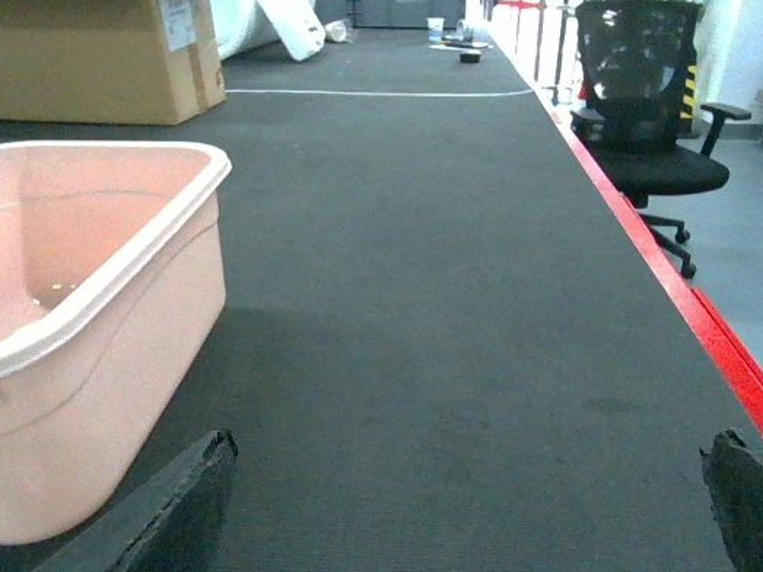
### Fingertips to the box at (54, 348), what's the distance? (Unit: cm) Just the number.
23.1

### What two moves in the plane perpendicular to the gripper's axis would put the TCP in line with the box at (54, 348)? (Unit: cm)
left: 17.1; down: 7.2

